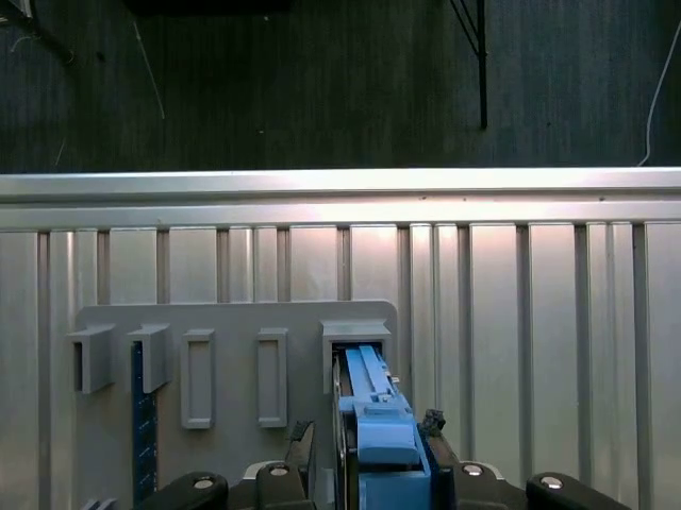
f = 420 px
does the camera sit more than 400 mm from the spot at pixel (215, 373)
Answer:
no
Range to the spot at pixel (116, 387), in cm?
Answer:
The spot at pixel (116, 387) has a depth from the camera of 26.7 cm.
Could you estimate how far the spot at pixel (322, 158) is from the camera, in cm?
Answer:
The spot at pixel (322, 158) has a depth from the camera of 110.9 cm.
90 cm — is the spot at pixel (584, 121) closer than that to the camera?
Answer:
no
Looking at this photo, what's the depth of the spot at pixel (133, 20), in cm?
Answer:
In this image, the depth of the spot at pixel (133, 20) is roughly 111.1 cm.
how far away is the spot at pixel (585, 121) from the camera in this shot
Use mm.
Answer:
The range from the camera to the spot at pixel (585, 121) is 1121 mm.
